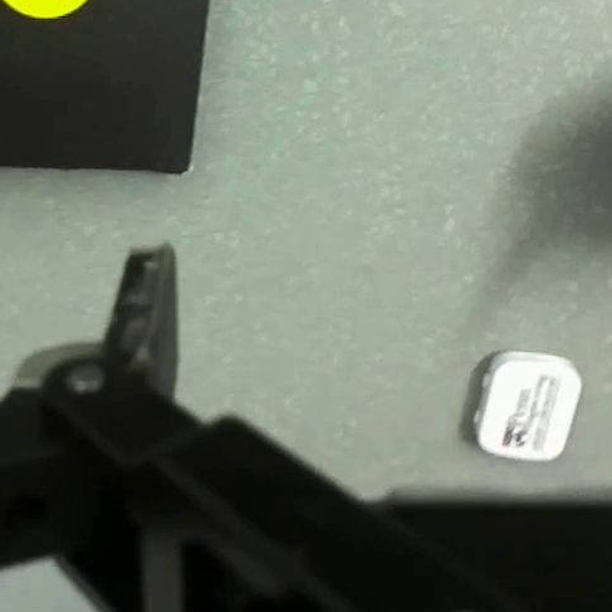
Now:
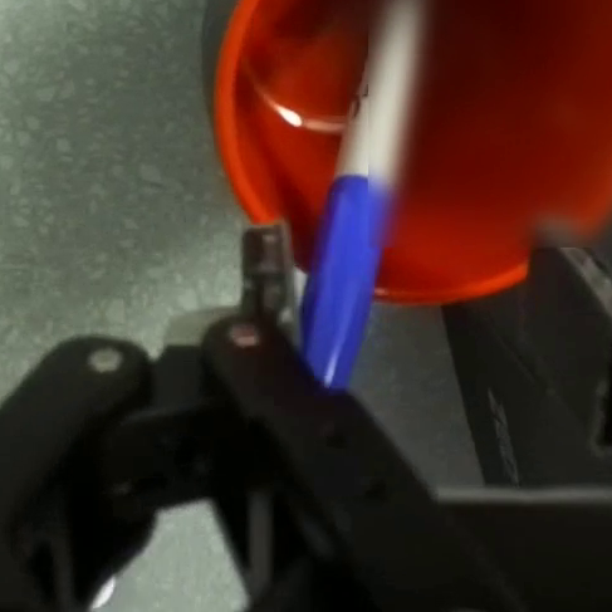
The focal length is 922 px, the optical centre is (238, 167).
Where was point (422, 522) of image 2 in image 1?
on the gripper
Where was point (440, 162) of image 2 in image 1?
out of view
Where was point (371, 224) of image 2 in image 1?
out of view
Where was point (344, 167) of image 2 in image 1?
out of view
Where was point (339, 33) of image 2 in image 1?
out of view
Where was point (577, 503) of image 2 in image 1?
on the gripper
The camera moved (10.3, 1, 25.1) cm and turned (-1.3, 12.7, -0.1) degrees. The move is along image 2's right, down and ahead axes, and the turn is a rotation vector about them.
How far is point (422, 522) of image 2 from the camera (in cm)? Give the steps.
Match in image 1: it moves with the camera, so can't triangulate
Estimated depth ≈ 8.2 cm
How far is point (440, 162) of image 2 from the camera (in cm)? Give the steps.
Match in image 1: out of view, so can't triangulate
Estimated depth ≈ 23.4 cm
